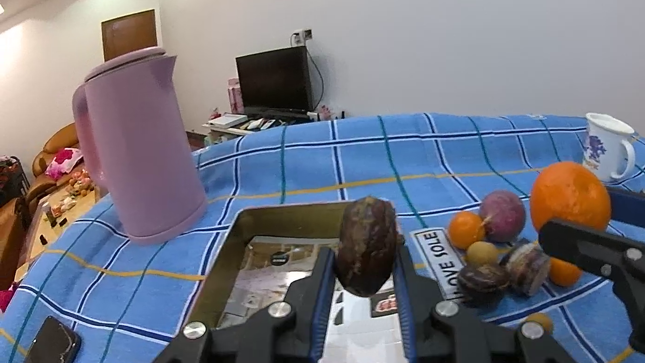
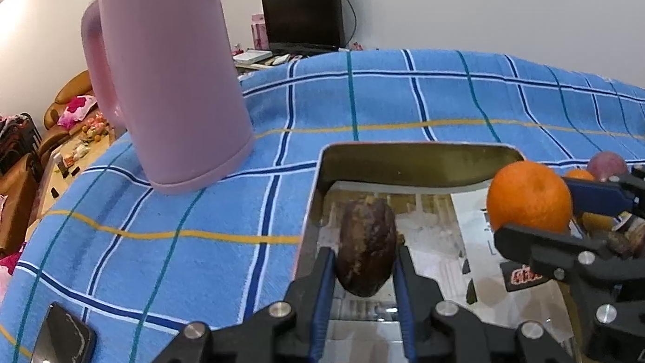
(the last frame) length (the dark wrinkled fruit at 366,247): 3.9 cm
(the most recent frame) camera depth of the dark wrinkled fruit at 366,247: 9.8 cm
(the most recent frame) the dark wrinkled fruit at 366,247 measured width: 2.1 cm
